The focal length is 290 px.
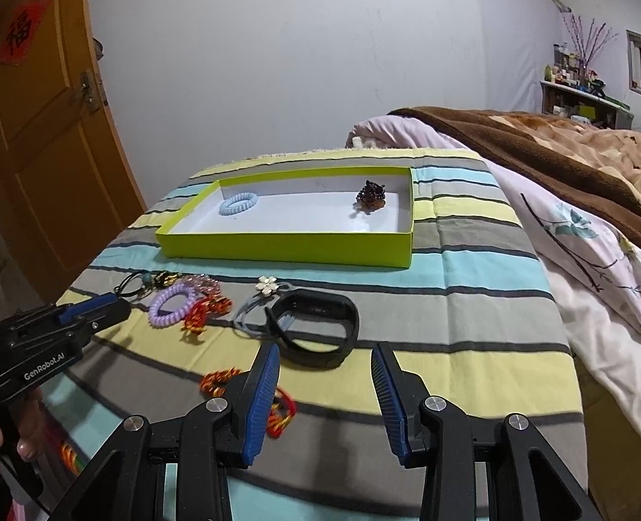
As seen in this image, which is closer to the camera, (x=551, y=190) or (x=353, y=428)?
(x=353, y=428)

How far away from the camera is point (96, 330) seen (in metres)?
0.159

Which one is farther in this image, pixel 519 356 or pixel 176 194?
pixel 176 194

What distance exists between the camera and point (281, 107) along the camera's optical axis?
1246mm

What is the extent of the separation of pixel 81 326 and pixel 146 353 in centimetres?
7.1

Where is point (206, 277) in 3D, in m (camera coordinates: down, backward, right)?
(0.016, -0.264, -0.112)

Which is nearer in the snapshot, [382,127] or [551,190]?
[551,190]

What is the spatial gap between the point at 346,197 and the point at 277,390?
10.03 inches

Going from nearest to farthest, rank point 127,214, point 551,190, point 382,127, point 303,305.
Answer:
point 303,305 → point 551,190 → point 382,127 → point 127,214

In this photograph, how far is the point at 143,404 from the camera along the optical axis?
0.158 m

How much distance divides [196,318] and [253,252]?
0.276 feet

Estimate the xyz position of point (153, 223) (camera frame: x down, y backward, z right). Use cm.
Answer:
(-6.4, -40.9, -27.3)

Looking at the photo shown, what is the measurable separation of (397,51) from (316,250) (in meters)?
1.498

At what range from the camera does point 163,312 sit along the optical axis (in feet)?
0.780

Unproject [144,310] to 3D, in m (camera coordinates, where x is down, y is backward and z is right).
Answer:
(0.048, -0.244, -0.176)

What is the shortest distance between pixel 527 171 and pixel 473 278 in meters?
0.460

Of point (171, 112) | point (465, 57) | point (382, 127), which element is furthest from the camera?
point (465, 57)

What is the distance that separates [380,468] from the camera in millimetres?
114

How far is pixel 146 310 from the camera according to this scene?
0.799 ft

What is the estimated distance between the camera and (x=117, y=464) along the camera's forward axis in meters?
0.047

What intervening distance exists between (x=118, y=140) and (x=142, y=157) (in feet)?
1.266

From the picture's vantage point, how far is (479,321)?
17.4 centimetres

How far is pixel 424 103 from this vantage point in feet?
4.526
